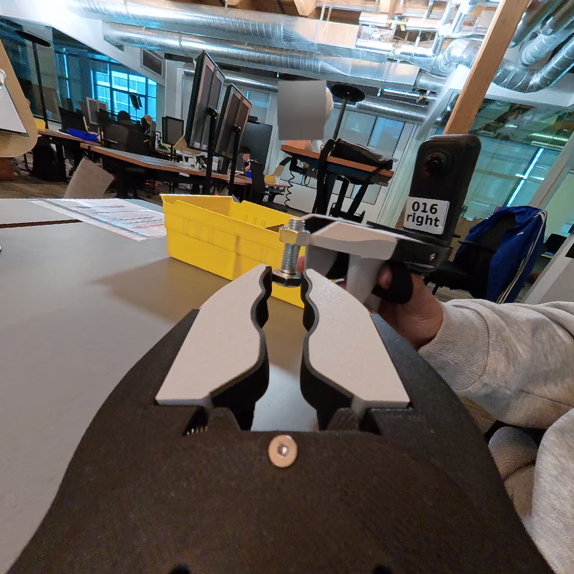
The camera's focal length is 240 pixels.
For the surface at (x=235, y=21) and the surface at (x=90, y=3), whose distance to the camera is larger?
That's the surface at (x=90, y=3).
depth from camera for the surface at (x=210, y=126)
About 3.6 feet from the camera.
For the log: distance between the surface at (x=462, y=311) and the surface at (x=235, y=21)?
Best guess: 19.0 feet.
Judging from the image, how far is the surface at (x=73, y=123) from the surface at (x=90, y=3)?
Approximately 8.9 feet.
